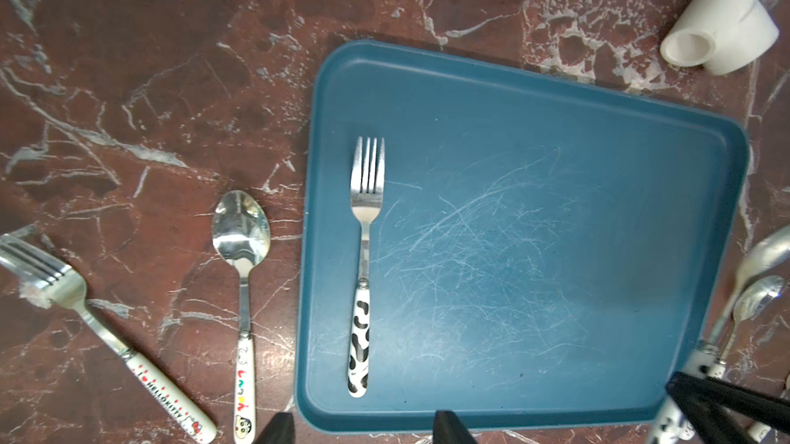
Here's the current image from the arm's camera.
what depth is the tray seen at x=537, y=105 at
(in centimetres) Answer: Approximately 23.0 cm.
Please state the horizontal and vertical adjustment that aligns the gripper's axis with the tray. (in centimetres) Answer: Right 13.5 cm / up 8.0 cm.
